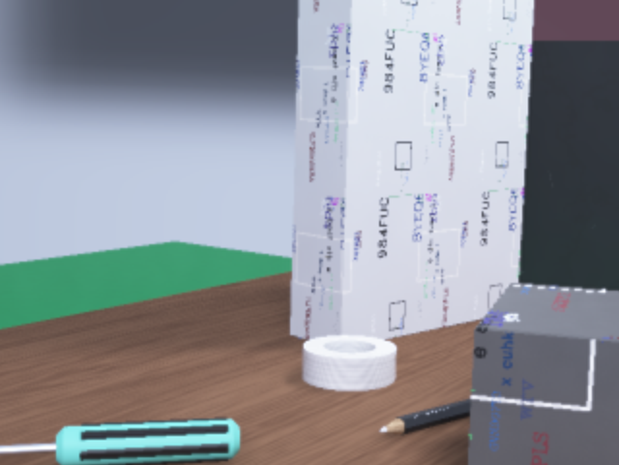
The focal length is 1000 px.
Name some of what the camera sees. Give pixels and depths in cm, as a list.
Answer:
- box [407, 117]: 68.3 cm
- screwdriver [124, 444]: 44.5 cm
- pencil [428, 417]: 50.3 cm

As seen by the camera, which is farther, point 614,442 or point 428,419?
point 428,419

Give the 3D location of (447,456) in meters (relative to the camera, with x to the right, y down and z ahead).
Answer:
(0.065, 0.106, 0.467)

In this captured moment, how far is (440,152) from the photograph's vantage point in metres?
0.710

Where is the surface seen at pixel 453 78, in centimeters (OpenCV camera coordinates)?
(10.3, -11.1, 71.1)

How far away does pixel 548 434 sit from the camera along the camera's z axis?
0.390 metres

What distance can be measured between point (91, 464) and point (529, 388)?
0.193 metres

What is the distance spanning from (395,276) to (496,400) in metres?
0.301

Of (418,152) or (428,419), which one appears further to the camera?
(418,152)

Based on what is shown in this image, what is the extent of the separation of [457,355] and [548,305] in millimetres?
219

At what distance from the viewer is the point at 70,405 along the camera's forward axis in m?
0.540

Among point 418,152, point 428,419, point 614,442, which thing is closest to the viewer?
point 614,442

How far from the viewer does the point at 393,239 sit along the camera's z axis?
2.257 ft

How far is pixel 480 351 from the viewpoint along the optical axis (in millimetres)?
395

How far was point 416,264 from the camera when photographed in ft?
2.321

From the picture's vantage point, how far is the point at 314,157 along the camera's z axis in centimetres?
67.3

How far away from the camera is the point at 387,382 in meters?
0.583

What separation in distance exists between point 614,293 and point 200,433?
0.676 ft
